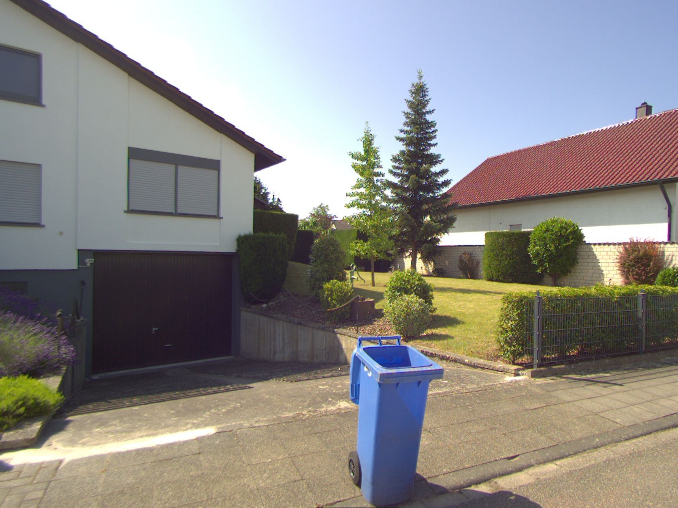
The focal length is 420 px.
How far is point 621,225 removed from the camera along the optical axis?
16569mm

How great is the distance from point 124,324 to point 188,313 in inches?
66.6

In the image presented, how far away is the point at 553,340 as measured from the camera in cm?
604

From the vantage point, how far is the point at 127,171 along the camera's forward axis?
11.4 metres

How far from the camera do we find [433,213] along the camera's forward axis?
22.3 m

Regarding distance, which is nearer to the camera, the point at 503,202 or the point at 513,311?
the point at 513,311

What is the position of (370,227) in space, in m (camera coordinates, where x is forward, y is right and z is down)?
(13.98, 1.08, -0.87)

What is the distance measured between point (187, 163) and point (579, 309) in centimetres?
1053

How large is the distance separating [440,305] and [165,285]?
7765 mm

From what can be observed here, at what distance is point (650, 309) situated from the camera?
21.8 feet

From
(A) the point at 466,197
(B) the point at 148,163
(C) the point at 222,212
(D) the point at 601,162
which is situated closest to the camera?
(B) the point at 148,163

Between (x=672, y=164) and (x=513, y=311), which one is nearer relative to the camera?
(x=513, y=311)

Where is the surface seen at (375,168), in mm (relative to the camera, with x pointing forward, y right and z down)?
(14113, 1237, -2784)

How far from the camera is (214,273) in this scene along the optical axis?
42.9ft

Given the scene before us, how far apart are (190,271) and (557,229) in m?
12.8

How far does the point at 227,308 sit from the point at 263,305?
1.55m

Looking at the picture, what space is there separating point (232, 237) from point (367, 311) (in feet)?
17.5

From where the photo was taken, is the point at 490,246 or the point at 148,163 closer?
the point at 148,163

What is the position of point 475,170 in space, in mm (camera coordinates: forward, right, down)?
(27866, 9276, -5411)

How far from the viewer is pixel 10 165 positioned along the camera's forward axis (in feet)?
33.1

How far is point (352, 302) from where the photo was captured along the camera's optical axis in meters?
9.68

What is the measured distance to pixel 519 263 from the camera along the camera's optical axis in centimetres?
1645

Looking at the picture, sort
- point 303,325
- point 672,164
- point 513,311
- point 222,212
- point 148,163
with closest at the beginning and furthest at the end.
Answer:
point 513,311, point 303,325, point 148,163, point 222,212, point 672,164
